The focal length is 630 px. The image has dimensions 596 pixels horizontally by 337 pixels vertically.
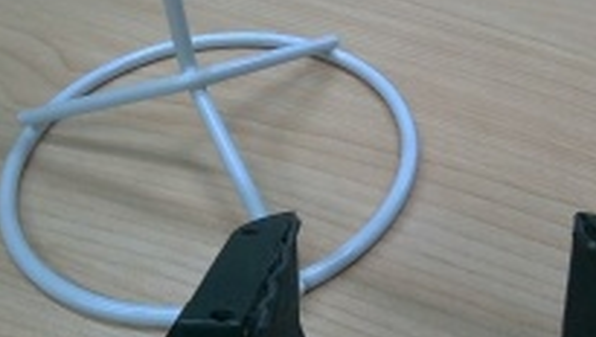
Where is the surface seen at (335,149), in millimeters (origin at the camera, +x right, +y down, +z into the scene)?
(13, -6, 217)

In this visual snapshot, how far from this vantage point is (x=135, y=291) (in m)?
0.183

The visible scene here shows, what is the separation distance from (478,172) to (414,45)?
76mm

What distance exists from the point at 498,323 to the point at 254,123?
0.370ft

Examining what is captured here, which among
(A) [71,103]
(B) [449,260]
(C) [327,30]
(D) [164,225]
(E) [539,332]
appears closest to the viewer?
(E) [539,332]

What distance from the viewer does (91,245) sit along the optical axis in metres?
0.197

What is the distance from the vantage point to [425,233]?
18.6 centimetres

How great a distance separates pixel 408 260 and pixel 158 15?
0.556 feet

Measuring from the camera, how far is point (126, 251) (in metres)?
0.194

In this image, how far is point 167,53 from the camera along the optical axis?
264 mm

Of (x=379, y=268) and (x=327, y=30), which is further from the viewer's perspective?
(x=327, y=30)

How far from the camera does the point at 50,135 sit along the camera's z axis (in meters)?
0.236

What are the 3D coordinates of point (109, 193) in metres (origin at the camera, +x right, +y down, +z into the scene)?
(-0.060, 0.008, 0.213)

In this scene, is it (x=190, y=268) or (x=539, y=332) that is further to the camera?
(x=190, y=268)

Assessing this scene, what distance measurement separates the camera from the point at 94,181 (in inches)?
8.55

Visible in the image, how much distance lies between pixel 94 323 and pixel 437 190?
10.8cm

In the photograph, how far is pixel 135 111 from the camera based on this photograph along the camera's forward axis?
0.242 m

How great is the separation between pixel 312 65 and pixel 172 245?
9.7 cm

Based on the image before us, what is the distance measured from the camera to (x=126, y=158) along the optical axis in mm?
223

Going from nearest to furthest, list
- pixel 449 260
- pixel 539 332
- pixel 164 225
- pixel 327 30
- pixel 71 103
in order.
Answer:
pixel 539 332
pixel 449 260
pixel 164 225
pixel 71 103
pixel 327 30

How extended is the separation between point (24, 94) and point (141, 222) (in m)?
0.089

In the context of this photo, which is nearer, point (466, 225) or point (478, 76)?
point (466, 225)

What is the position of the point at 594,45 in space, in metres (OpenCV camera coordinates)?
(0.120, -0.050, 0.248)
